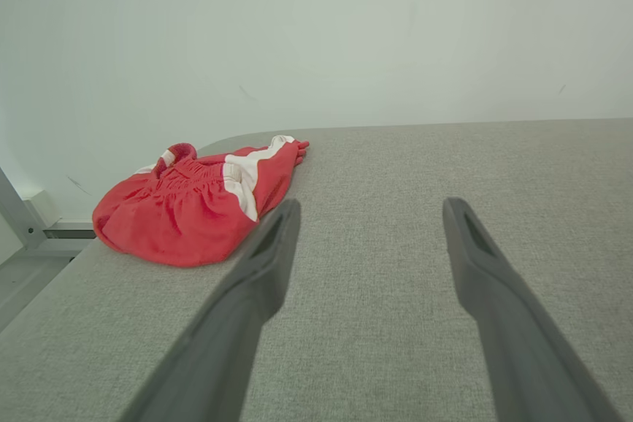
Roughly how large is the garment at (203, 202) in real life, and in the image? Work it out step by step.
Physical size ≈ 18.7 cm
Edge pixels: (94, 212), (282, 196)
Size in the image = sqrt((282 - 94)^2 + (212 - 196)^2) = 189 px
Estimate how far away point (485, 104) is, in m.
0.644
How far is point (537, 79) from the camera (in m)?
0.617
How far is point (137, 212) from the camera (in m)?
0.301
